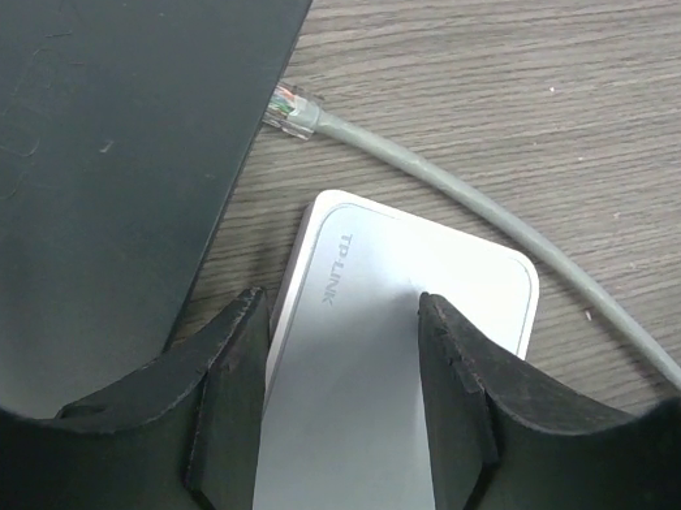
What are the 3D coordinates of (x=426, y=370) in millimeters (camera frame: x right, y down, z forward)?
(21, 28, 139)

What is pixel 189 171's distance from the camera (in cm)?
14.0

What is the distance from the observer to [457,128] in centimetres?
18.2

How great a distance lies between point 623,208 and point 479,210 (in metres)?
0.056

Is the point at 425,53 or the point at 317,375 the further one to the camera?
the point at 425,53

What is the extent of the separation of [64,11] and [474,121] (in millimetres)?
122

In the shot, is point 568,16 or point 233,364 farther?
point 568,16

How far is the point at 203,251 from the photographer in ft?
0.458

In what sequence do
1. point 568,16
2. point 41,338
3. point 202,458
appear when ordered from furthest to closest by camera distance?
point 568,16 > point 41,338 > point 202,458

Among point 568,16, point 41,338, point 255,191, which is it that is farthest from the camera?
point 568,16

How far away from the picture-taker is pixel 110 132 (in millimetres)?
137

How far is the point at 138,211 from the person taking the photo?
13.7cm

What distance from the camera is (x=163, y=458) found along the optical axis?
2.69 inches

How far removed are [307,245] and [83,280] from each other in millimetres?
54

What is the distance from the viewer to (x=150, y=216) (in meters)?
0.138

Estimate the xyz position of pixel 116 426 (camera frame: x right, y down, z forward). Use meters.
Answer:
(-0.026, 0.020, 0.066)

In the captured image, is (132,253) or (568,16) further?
(568,16)

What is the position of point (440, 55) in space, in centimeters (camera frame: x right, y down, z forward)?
(3.3, -6.6, 18.3)

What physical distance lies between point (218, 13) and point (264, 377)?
0.094 meters

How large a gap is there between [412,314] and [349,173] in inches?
2.00

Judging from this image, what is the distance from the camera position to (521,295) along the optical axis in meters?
0.156

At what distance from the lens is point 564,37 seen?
0.192m

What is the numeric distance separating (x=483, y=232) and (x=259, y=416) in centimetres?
9.3
